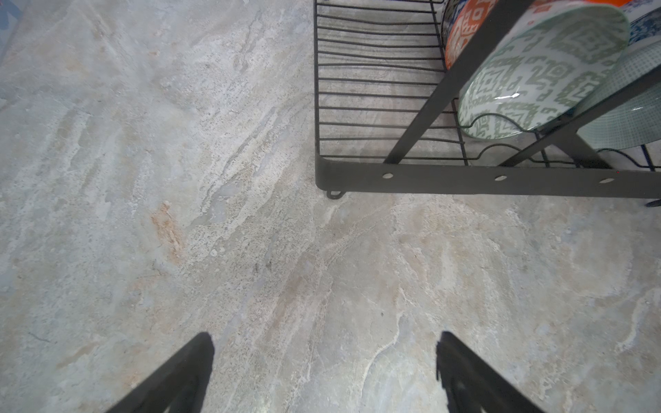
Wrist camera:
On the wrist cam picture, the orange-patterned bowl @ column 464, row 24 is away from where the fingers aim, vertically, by 0.14 metres up.
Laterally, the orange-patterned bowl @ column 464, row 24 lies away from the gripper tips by 0.13 metres right.
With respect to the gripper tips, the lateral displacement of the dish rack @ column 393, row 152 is 0.05 metres right.
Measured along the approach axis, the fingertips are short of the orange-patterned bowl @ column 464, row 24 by 0.21 metres.
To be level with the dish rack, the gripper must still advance 0.10 metres.
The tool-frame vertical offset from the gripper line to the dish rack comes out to 0.05 metres up.
